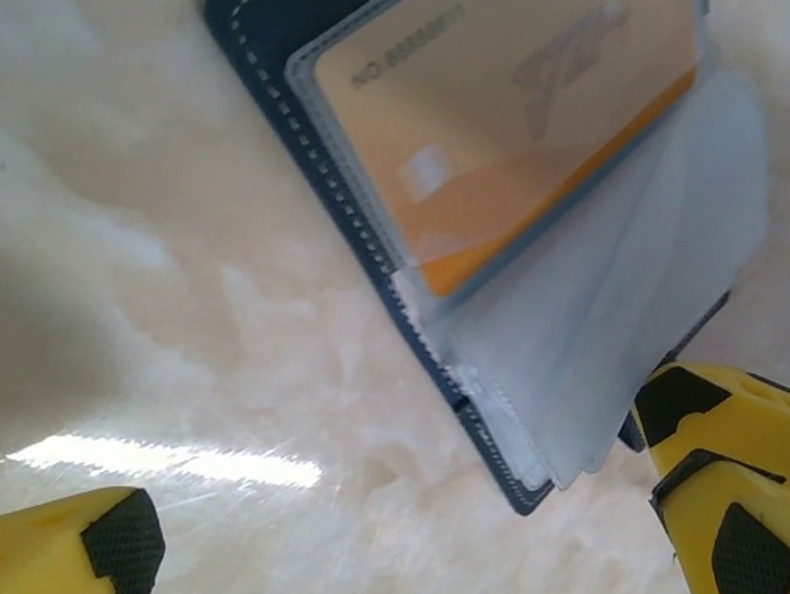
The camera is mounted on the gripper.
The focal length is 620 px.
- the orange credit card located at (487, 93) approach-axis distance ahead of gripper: 5.2 cm
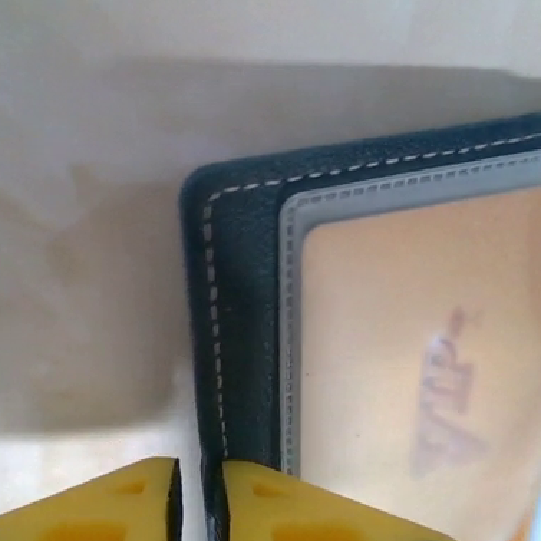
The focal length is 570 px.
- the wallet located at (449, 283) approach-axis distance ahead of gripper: 1.4 cm
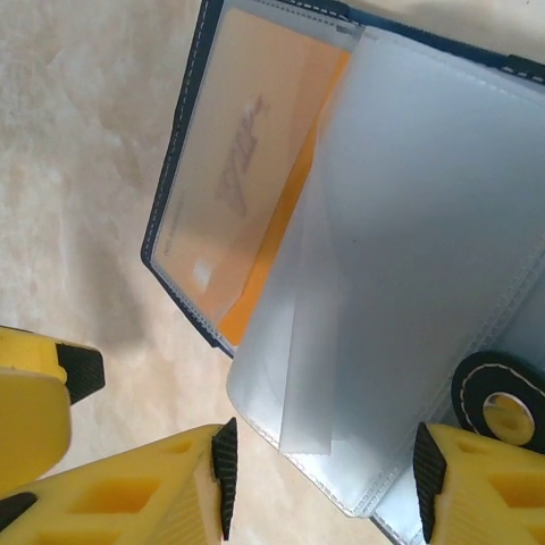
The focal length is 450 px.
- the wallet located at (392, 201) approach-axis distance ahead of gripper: 2.1 cm
